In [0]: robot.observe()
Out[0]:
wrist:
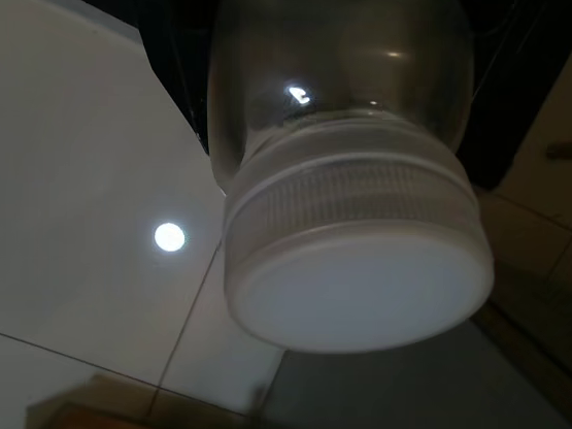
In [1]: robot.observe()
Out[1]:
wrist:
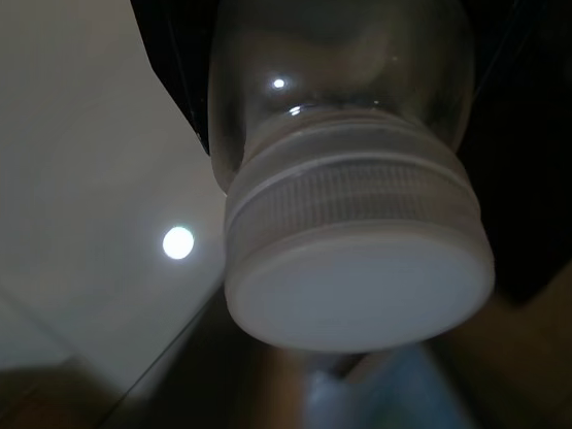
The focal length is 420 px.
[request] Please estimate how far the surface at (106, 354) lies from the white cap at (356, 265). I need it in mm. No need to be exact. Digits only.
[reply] 943
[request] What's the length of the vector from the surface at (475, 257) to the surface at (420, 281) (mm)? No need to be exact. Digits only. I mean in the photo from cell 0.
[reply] 9
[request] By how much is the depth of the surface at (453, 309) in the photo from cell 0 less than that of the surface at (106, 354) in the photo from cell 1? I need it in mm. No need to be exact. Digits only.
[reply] 801
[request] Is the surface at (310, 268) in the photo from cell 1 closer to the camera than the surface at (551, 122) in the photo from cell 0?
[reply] Yep.
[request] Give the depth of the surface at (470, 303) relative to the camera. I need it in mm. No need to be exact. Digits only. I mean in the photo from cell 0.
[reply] 73
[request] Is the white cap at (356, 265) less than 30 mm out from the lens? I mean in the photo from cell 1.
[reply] Nope.
